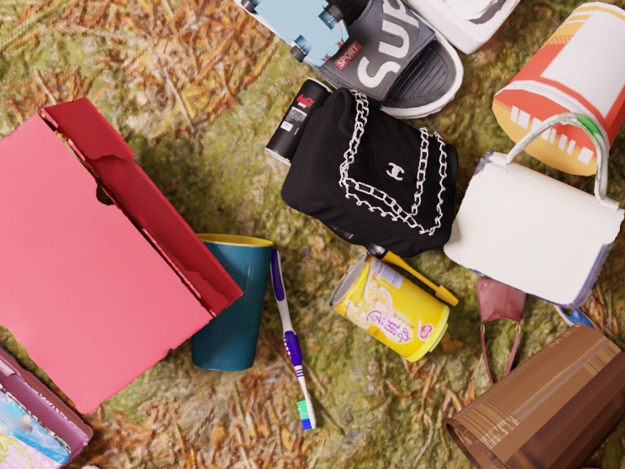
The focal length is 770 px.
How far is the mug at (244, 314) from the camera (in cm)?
72.8
